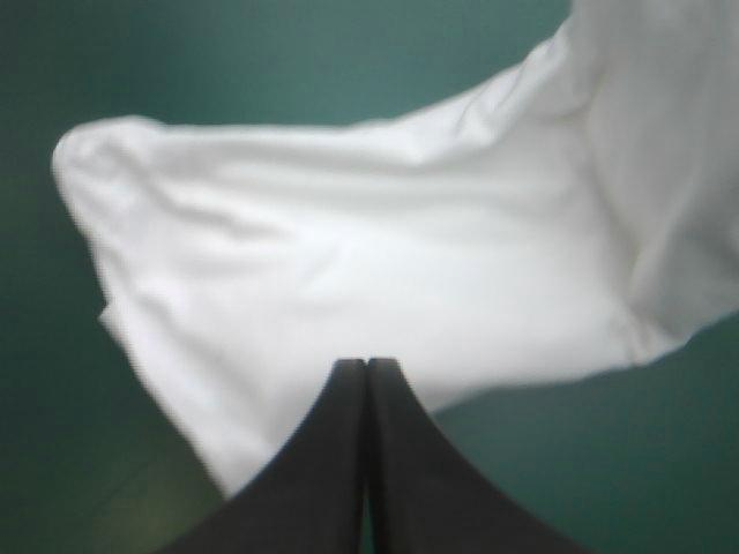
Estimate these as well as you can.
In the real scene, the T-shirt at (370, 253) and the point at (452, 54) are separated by 119 millimetres, point to point.
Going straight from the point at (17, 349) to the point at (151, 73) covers 160 millimetres.
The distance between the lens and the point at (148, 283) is 281 millimetres.
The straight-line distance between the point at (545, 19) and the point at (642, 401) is 205 millimetres.
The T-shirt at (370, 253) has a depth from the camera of 280 millimetres.
